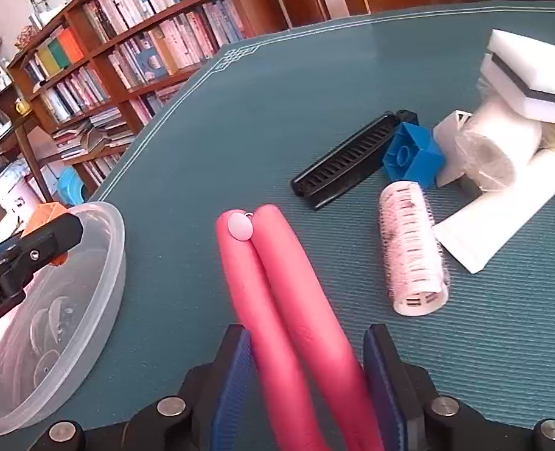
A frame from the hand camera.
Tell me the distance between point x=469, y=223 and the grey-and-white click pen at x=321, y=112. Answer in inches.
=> Not in the image.
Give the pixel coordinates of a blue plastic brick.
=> x=413, y=154
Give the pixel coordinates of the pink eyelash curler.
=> Not in the image.
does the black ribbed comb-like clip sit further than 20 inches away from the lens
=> No.
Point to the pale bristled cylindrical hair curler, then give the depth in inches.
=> x=413, y=248, 6.3 inches
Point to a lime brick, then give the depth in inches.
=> Not in this picture.
